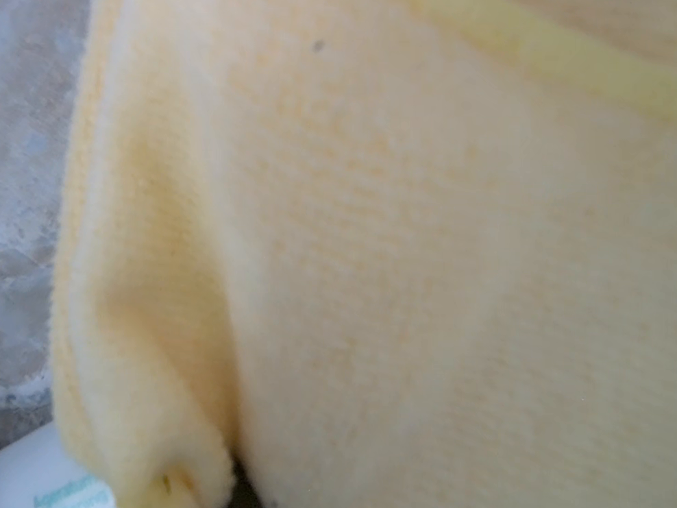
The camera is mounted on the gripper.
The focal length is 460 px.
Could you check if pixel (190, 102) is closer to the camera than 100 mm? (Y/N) Y
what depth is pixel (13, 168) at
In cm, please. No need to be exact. About 10 cm.
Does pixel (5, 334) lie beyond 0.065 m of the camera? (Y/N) Y
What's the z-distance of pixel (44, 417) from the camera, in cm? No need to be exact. I'd say 12 cm.
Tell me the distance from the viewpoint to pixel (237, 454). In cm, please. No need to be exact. The camera is 8 cm from pixel (237, 454).
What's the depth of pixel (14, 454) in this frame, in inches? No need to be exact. 4 in.
